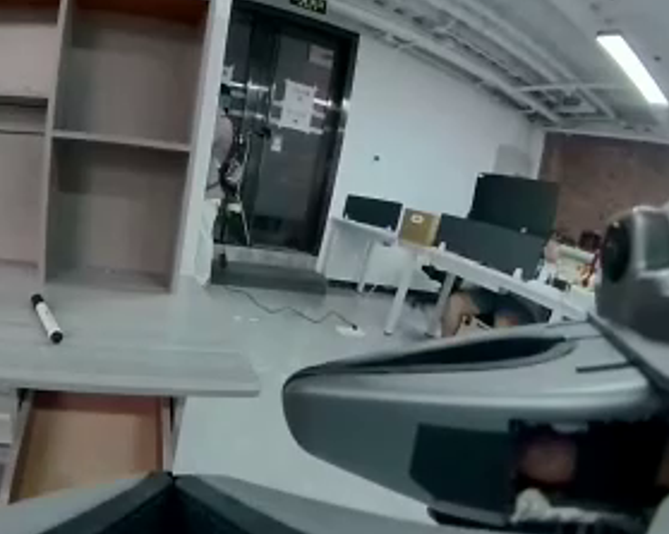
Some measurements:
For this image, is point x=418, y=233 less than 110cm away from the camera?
No
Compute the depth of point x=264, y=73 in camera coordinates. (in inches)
That's 134.0in.
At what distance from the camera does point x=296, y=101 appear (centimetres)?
About 362.6cm from the camera.
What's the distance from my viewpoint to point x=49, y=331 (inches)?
13.5in.
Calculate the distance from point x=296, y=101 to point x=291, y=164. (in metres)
It's about 0.634m.
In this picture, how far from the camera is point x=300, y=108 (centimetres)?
About 366.9cm from the camera.
